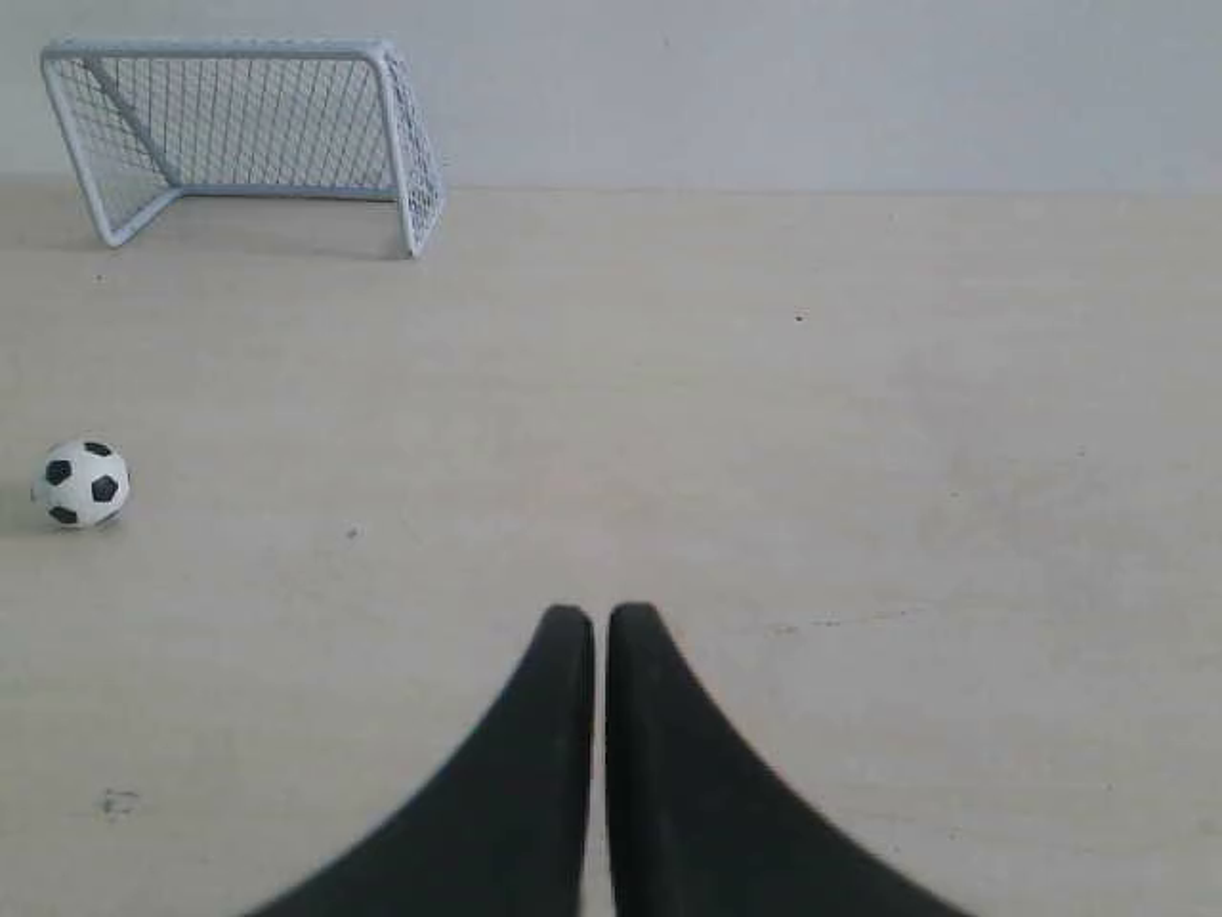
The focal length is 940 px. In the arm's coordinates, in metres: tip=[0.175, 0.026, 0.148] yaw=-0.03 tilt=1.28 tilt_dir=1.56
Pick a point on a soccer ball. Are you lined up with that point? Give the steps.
Soccer ball: at (83, 484)
Going straight down, the gripper lands: below the picture
Offset right in the picture ≈ -0.212 m
Offset up in the picture ≈ 0.211 m
Picture right, in the arm's axes = (cos(yaw), sin(yaw)) = (cos(-0.03), sin(-0.03)) = (1.000, -0.030)
Picture up, in the arm's axes = (-sin(yaw), cos(yaw)) = (0.030, 1.000)
Move = offset right * picture right + offset up * picture up = -0.212 * (1.000, -0.030) + 0.211 * (0.030, 1.000) = (-0.206, 0.217) m
New position = tip + move = (0.175, 0.026) + (-0.206, 0.217) = (-0.031, 0.243) m
Length of the move = sqrt((-0.206)^2 + 0.217^2) = 0.299 m
Lined up (within 0.02 m)? 0.299 >= 0.02, so no
